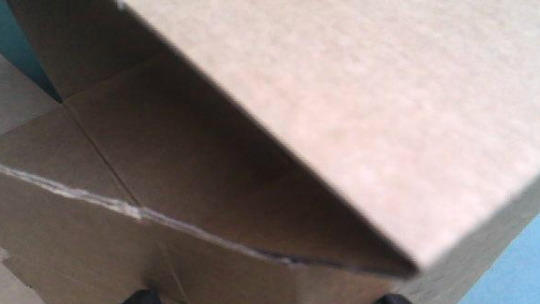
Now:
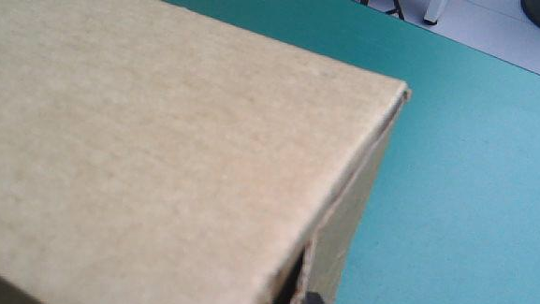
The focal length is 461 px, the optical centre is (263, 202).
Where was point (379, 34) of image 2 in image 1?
out of view
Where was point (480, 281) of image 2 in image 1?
out of view
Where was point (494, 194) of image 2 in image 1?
out of view
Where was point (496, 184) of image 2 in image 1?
out of view
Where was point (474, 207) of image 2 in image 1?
out of view
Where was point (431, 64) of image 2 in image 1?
out of view
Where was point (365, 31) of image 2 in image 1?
out of view
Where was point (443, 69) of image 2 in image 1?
out of view
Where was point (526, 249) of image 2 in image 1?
out of view
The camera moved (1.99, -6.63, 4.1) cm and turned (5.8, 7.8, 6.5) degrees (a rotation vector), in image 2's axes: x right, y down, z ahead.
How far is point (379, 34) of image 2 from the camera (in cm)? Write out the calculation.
Same point in image 1: out of view, so can't triangulate
Depth by eye ≈ 44.4 cm
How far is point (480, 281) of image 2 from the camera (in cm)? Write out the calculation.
Same point in image 1: out of view, so can't triangulate
Depth by eye ≈ 29.2 cm
